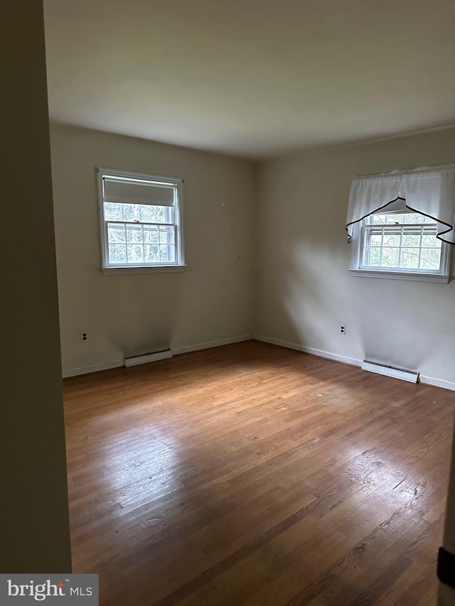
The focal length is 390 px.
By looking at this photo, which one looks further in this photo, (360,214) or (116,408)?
(360,214)

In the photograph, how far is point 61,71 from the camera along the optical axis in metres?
2.56

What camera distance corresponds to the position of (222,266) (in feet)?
17.9

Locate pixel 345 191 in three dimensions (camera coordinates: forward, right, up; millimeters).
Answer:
(4598, 1397, 1317)

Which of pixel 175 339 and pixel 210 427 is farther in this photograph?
pixel 175 339

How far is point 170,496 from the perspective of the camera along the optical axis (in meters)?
2.26

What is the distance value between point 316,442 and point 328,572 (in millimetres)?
1153

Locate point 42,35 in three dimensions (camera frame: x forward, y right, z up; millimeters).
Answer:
(1083, -515, 743)

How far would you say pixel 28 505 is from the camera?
1.18 m

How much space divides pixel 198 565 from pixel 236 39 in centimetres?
269

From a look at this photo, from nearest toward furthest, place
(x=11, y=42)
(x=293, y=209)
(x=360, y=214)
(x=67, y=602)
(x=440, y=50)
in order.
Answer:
(x=11, y=42) → (x=67, y=602) → (x=440, y=50) → (x=360, y=214) → (x=293, y=209)

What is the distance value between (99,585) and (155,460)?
3.26 ft

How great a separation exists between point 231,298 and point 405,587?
423 centimetres

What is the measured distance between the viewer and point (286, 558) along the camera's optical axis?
1824 millimetres

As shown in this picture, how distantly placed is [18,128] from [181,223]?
12.7ft

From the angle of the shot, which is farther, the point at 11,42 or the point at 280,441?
the point at 280,441

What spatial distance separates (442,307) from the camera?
3926 mm

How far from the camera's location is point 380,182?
4.20 m

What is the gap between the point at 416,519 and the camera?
82.0 inches

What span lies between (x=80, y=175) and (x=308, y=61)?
2.64 metres

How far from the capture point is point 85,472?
2482 millimetres

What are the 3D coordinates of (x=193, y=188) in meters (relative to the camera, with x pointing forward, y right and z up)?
(4.99, -0.44, 1.47)

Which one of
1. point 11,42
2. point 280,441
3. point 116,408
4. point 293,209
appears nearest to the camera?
point 11,42
